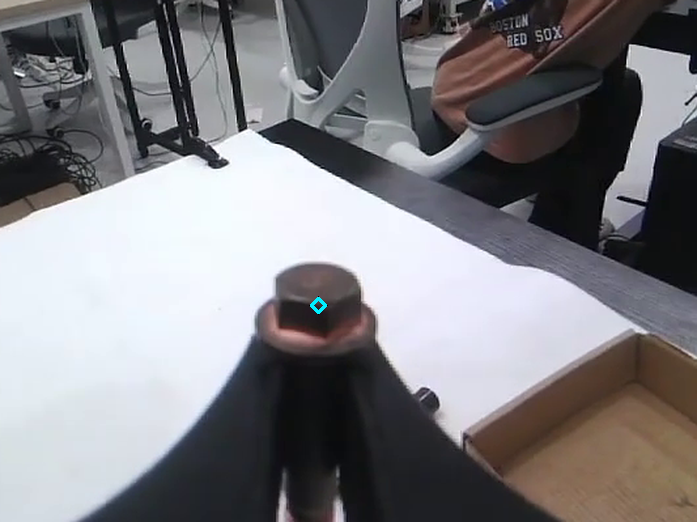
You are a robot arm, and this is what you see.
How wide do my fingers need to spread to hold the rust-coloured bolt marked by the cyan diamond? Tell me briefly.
Maybe 0.6 inches.
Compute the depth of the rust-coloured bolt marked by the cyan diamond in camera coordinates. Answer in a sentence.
It's roughly 4.0 inches from the lens.
